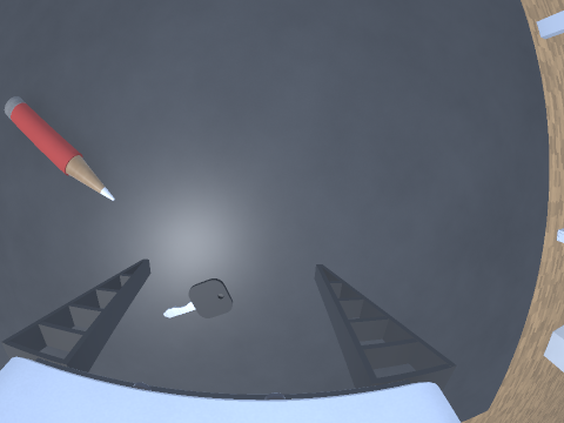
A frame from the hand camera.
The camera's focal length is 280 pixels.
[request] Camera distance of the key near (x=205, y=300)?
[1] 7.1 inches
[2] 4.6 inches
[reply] [1] 7.1 inches
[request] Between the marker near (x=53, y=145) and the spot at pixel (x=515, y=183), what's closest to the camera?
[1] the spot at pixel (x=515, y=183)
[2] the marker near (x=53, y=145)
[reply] [2] the marker near (x=53, y=145)
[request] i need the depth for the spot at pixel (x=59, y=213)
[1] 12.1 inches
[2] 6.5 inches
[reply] [2] 6.5 inches
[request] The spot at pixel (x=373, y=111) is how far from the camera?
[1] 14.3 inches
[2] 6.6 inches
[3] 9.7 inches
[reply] [2] 6.6 inches
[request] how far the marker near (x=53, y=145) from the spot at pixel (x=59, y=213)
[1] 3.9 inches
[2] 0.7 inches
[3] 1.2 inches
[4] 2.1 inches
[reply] [4] 2.1 inches
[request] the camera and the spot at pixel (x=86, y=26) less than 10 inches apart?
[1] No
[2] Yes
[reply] [2] Yes
